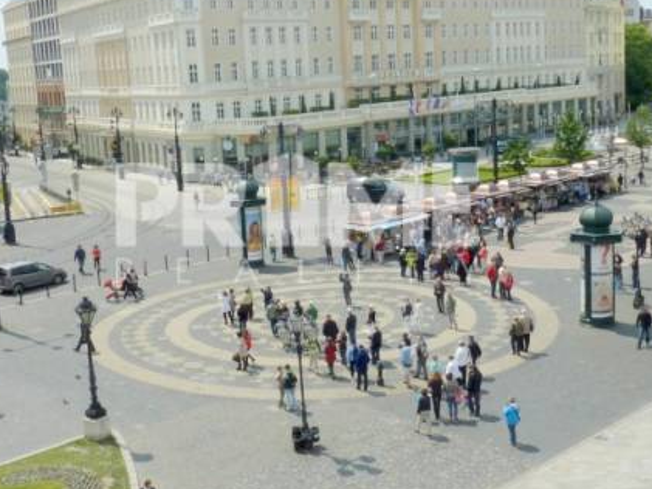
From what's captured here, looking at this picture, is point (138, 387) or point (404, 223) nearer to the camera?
point (138, 387)

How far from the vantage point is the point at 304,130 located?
7592 centimetres

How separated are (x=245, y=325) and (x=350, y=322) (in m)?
3.80

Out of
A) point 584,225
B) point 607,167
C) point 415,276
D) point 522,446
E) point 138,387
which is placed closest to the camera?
point 522,446

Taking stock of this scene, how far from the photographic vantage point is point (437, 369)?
73.2ft

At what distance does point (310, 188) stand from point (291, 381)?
41.8 meters

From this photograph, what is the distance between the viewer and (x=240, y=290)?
115 feet

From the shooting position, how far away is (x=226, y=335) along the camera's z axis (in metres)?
29.3

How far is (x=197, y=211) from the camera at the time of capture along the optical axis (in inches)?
2195

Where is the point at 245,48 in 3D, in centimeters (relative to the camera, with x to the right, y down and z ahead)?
(-661, -1606, 7421)

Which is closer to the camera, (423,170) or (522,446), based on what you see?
(522,446)

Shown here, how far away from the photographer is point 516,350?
26283 mm

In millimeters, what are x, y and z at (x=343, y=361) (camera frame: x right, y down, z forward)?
(483, 3376, 26575)

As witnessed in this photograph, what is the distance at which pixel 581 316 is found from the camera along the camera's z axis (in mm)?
29460

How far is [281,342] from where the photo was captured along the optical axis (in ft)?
91.5

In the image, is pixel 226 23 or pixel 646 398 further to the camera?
pixel 226 23

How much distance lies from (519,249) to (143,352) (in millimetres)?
19312

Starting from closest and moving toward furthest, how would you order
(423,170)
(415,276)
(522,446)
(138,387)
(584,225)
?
(522,446)
(138,387)
(584,225)
(415,276)
(423,170)

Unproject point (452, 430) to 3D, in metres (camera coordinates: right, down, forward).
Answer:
(2.88, 4.24, 21.03)

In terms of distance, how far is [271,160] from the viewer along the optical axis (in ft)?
235

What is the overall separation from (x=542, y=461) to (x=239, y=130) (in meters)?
56.0

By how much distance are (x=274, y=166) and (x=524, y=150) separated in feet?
60.3

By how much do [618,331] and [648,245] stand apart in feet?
42.1
